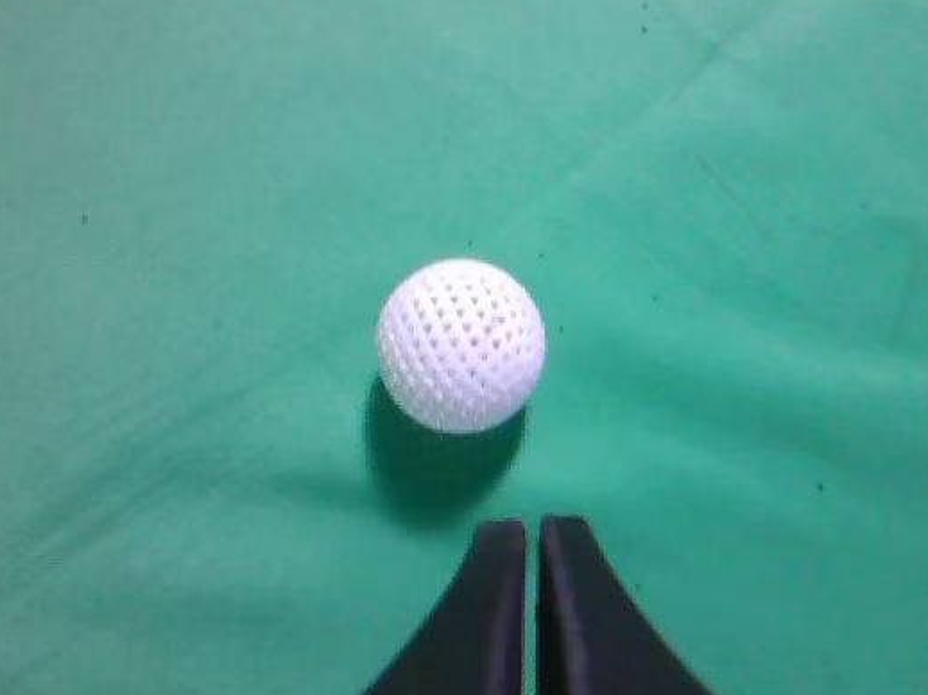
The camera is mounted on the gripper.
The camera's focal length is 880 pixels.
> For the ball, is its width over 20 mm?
yes
